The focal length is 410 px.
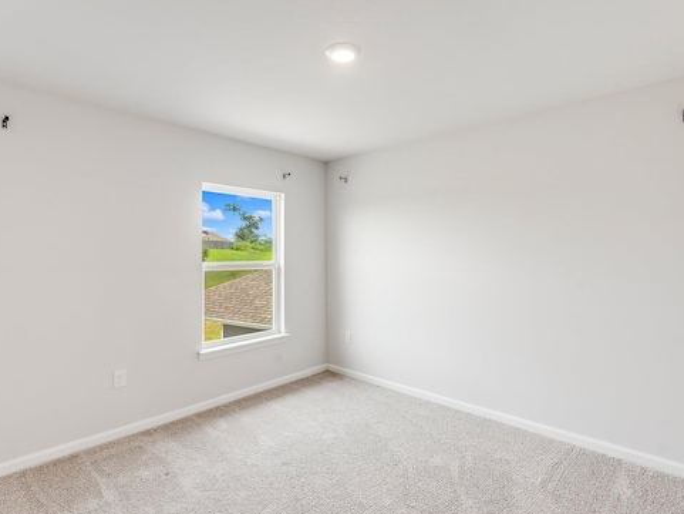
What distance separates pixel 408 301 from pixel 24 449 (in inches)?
113

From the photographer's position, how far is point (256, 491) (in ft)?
7.16

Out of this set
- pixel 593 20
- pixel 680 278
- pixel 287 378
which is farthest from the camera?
pixel 287 378

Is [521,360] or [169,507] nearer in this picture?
[169,507]

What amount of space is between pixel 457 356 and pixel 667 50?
2353 millimetres

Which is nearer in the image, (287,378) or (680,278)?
(680,278)

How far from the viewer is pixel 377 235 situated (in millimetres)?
3909

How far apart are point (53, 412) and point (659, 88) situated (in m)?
4.15

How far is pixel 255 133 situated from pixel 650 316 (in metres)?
3.06

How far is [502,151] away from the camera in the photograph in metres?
3.05

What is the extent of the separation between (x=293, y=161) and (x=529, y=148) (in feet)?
7.08

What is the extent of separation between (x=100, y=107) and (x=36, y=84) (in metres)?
0.38

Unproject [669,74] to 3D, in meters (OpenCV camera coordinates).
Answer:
(1.83, -1.01, 2.26)

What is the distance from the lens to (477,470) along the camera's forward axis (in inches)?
92.5

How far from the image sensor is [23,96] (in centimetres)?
251

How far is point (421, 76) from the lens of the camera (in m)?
2.31

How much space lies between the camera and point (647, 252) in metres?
2.38

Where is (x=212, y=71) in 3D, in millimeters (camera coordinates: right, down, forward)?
(-703, -1007, 2285)

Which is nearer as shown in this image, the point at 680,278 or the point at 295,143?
the point at 680,278

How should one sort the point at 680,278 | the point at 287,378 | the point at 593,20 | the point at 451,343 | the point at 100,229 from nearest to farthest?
1. the point at 593,20
2. the point at 680,278
3. the point at 100,229
4. the point at 451,343
5. the point at 287,378

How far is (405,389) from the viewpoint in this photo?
3665mm

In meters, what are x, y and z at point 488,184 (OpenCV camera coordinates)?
(1.13, -0.56, 3.14)

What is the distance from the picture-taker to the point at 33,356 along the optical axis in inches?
99.7
